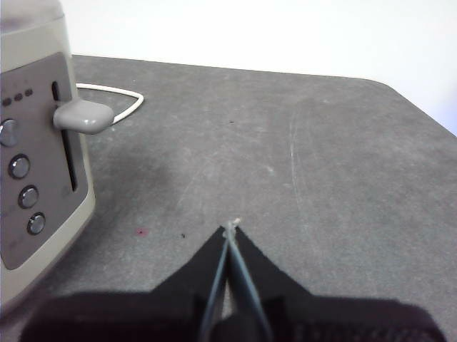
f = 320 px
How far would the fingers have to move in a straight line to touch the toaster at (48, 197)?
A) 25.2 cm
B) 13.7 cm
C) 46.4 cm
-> B
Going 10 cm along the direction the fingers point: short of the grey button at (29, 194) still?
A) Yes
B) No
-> B
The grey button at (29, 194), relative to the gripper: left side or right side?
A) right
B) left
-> B
